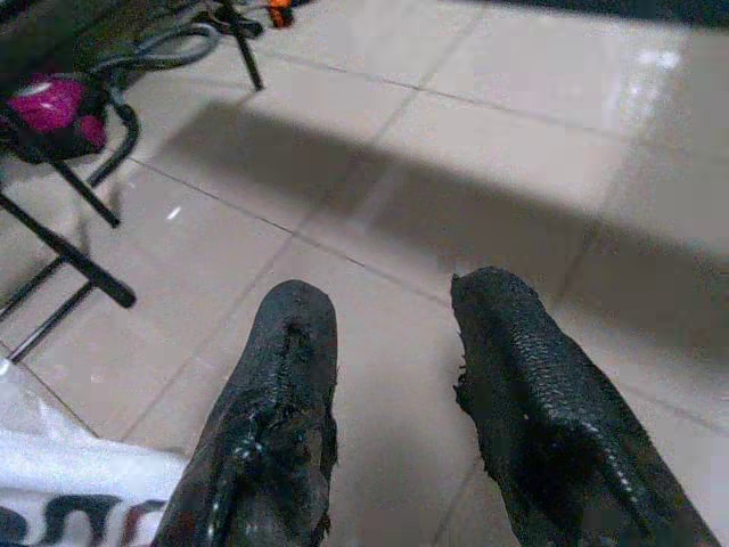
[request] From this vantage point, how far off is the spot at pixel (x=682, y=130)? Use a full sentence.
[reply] Relative to the camera, the spot at pixel (x=682, y=130) sits at a depth of 93.0 cm.
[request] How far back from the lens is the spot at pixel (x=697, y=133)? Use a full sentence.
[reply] In camera coordinates, the spot at pixel (x=697, y=133) has a depth of 91.9 cm.
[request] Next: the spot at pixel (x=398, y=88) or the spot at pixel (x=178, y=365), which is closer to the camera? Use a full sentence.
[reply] Out of the spot at pixel (x=398, y=88) and the spot at pixel (x=178, y=365), closest to the camera is the spot at pixel (x=178, y=365).
